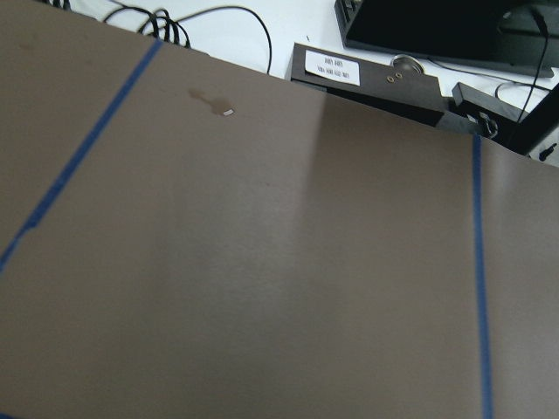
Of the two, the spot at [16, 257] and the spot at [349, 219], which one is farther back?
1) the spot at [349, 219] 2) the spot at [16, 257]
1) the spot at [349, 219]

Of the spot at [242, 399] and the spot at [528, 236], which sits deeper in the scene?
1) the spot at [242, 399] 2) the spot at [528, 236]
2) the spot at [528, 236]

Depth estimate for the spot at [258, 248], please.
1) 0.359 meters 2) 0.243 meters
1) 0.359 meters

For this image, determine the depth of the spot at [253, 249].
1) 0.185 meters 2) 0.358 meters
2) 0.358 meters

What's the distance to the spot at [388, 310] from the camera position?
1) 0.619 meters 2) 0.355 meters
2) 0.355 meters

